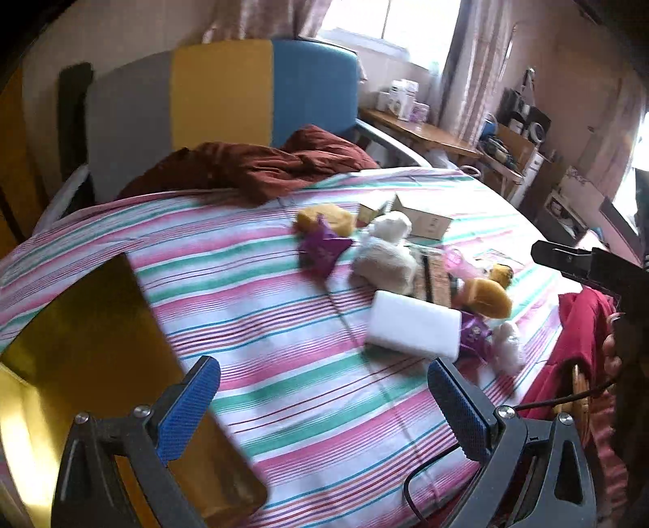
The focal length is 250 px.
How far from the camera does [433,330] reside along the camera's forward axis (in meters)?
0.229

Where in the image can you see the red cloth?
(584,325)

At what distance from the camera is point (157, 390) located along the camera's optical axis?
7.08 inches

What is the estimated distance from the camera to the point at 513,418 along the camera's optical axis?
0.055m

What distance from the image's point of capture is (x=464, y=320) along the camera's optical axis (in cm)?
26.7

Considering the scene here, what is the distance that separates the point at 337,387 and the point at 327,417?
30mm

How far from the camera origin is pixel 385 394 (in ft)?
0.688

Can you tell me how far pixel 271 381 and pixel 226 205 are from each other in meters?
0.289

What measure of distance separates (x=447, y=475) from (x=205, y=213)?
0.458m

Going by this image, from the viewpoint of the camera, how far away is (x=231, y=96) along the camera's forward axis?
0.657 meters

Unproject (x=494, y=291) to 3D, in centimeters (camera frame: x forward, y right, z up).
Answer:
(24.7, 20.4, -0.8)

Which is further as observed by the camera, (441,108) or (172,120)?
(441,108)

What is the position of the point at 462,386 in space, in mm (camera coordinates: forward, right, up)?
(78, 53, -39)

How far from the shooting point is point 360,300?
280 millimetres

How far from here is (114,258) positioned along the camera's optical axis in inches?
8.04

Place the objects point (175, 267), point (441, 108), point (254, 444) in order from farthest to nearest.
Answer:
1. point (441, 108)
2. point (175, 267)
3. point (254, 444)

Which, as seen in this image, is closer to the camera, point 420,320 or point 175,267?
point 420,320

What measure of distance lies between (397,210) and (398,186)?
6.83 inches
